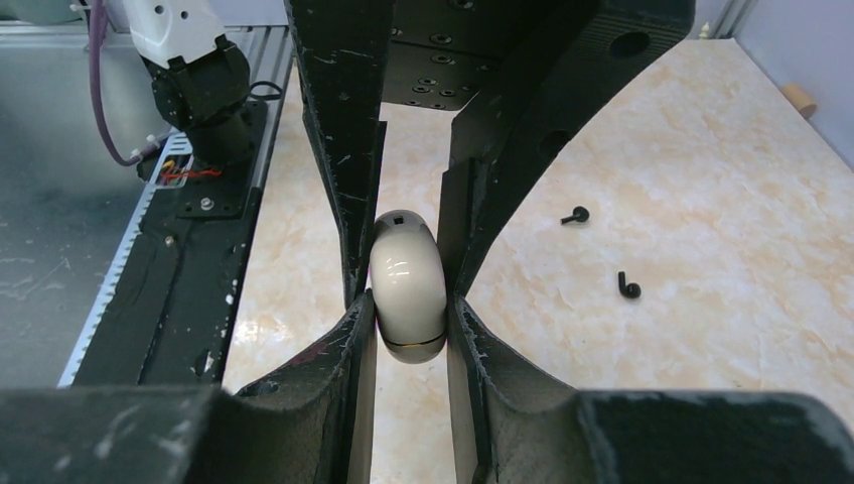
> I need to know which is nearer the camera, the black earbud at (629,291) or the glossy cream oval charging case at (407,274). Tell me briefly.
It's the glossy cream oval charging case.
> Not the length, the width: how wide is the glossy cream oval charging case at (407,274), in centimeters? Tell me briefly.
About 2.1 centimetres, judging by the image.
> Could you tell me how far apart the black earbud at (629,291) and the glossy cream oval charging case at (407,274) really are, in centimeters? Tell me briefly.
I get 35.3 centimetres.
